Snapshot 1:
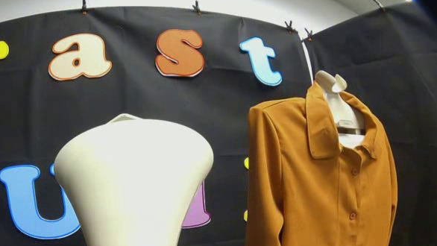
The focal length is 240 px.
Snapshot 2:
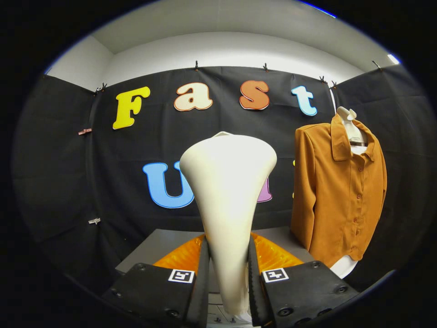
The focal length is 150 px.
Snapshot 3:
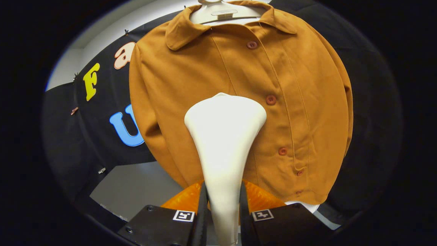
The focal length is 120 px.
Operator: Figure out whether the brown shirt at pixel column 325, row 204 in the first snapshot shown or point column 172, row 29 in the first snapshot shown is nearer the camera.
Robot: the brown shirt at pixel column 325, row 204 in the first snapshot shown
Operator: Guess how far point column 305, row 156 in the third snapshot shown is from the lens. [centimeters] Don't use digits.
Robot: twenty centimetres
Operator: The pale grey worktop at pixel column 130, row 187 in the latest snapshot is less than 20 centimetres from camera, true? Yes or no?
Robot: no
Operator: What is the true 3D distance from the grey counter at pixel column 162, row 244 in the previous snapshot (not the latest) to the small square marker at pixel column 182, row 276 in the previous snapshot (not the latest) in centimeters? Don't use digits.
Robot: forty-seven centimetres
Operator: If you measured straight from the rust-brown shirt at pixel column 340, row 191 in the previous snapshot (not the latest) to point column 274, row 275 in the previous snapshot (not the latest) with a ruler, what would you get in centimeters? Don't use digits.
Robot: forty-two centimetres
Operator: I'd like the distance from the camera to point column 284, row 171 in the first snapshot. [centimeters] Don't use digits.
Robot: forty-one centimetres
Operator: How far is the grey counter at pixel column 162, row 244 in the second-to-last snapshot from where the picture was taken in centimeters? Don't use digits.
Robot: forty-two centimetres
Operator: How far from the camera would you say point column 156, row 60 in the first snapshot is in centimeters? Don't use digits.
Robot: ninety-six centimetres
